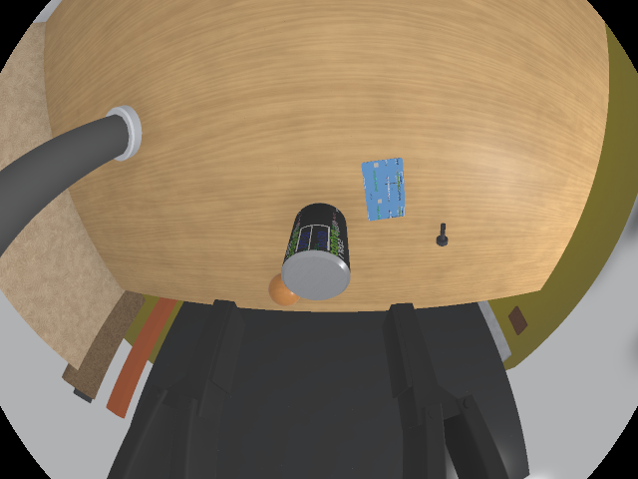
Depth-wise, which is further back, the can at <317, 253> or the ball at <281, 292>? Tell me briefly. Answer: The ball is more distant.
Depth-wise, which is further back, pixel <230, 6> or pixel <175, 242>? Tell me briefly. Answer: Pixel <175, 242> is more distant.
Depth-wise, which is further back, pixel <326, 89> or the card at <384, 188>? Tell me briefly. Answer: The card at <384, 188> is more distant.
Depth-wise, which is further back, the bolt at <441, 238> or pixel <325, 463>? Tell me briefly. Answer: Pixel <325, 463> is more distant.
